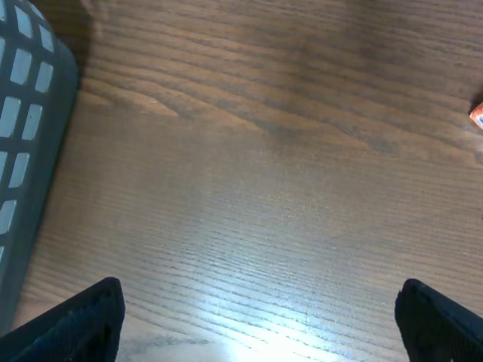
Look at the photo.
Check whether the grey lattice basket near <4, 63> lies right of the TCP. No.
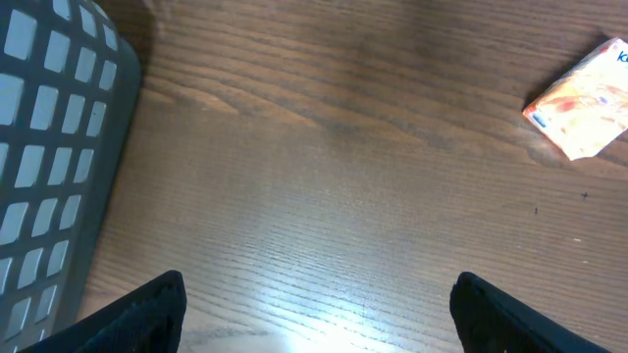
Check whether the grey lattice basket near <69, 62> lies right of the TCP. No.
